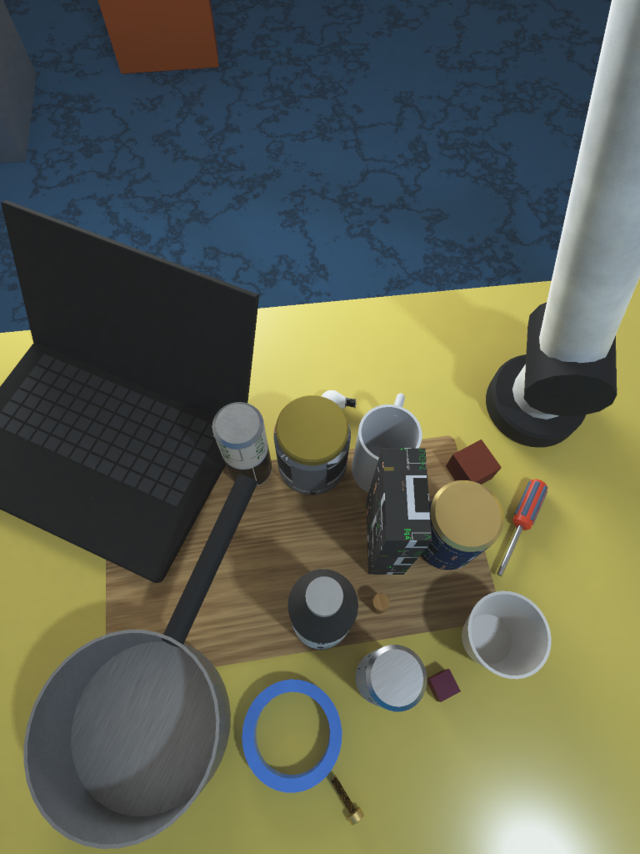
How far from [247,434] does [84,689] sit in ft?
1.05

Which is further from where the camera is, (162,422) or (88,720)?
(162,422)

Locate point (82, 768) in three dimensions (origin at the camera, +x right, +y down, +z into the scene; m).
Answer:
(-0.237, 0.341, 0.564)

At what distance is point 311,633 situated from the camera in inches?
19.09

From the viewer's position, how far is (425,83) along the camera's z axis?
6.512 ft

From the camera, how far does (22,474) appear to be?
681 mm

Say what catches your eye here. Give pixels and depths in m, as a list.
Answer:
- screwdriver (525, 514): 0.657 m
- block (442, 685): 0.583 m

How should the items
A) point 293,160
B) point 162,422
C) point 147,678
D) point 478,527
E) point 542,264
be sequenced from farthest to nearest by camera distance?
point 293,160
point 542,264
point 162,422
point 147,678
point 478,527

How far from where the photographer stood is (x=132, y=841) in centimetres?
46.6

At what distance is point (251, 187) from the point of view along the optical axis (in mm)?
1775

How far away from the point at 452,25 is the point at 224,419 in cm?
223.0

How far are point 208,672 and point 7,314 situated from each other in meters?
1.40

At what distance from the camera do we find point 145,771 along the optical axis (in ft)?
1.85

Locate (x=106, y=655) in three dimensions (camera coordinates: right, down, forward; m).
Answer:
(-0.221, 0.236, 0.586)

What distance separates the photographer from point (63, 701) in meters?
0.56

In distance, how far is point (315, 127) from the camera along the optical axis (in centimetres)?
188.9

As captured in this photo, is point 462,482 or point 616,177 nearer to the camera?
point 616,177

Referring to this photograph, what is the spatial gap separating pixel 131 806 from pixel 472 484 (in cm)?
46.2
